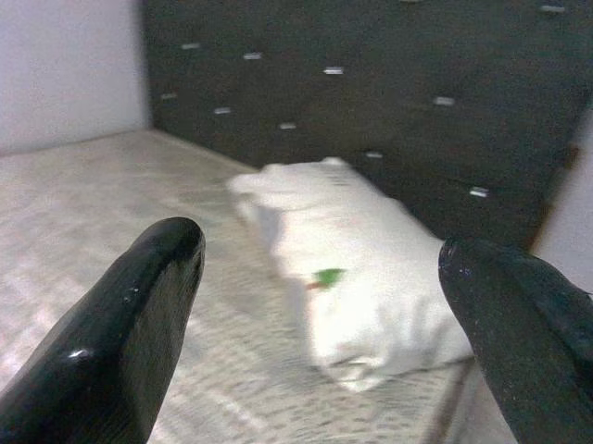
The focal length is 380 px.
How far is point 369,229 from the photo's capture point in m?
0.690

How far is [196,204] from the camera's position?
93.7cm

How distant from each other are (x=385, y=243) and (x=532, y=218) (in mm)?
430

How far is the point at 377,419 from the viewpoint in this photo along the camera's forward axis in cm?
52.3

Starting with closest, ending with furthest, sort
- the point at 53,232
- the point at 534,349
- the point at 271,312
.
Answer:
the point at 534,349
the point at 271,312
the point at 53,232

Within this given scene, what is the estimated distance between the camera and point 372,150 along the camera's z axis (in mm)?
991

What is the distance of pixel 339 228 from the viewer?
2.269 feet

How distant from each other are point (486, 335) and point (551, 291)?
19 mm

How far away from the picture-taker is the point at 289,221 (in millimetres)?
731

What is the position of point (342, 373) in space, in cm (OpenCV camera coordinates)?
(6.5, 22.6, 56.0)

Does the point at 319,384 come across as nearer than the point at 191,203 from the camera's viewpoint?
Yes

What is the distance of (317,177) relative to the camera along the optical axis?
852 millimetres

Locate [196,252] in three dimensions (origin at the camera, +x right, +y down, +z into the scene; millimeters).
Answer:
(-26, 8, 95)

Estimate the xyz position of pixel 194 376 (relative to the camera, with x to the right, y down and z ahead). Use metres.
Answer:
(-0.155, 0.229, 0.554)

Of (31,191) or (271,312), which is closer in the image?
(271,312)

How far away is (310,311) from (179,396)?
22.1cm

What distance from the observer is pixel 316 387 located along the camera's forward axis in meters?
0.557

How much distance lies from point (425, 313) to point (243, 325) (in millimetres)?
299

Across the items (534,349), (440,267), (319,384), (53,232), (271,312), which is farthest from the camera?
(53,232)

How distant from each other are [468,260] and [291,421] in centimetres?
49.6

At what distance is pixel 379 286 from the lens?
584mm

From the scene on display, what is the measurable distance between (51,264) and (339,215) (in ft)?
1.845

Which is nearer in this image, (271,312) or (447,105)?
(271,312)
